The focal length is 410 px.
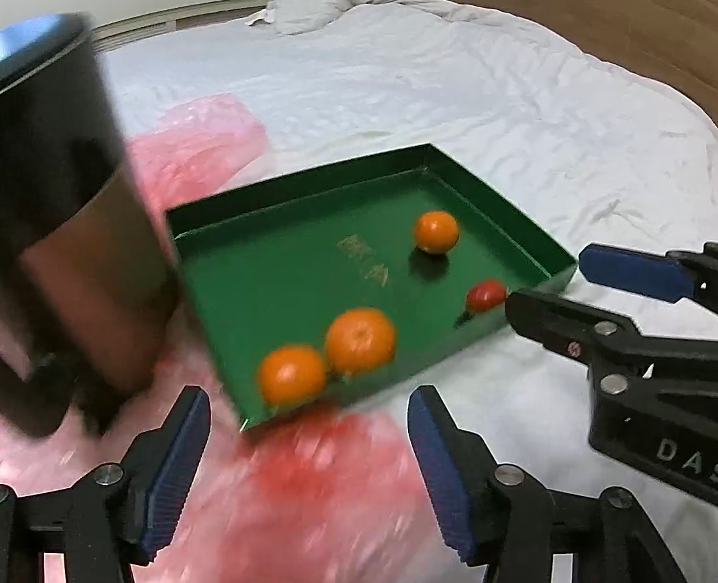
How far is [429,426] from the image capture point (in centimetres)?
10.0

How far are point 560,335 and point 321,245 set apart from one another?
0.259 m

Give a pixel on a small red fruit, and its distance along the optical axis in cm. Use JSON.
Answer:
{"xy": [486, 294], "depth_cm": 28.9}

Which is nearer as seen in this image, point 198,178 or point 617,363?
point 617,363

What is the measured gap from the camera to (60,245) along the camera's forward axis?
14.9 cm

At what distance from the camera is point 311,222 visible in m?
0.372

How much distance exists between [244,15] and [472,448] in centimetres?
211.2

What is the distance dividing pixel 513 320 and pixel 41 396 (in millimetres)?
197

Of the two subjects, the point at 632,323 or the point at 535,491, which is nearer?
the point at 535,491

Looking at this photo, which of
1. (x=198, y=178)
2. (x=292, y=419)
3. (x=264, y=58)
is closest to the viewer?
(x=292, y=419)

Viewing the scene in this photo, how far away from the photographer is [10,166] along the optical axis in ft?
0.355

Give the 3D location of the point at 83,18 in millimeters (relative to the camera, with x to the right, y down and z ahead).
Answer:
(-126, -132, 127)

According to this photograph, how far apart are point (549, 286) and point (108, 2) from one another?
193.9 centimetres

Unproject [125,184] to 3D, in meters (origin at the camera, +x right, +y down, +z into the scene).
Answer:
(-0.122, -0.057, 0.185)

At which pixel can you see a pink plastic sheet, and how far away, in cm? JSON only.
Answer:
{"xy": [10, 450], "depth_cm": 17.8}

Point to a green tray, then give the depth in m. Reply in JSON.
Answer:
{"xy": [304, 186], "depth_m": 0.391}

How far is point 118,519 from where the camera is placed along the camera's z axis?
0.059 meters

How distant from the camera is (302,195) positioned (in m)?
0.396

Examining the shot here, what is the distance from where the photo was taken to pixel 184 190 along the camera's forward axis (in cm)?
34.2

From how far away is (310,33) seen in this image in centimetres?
96.4
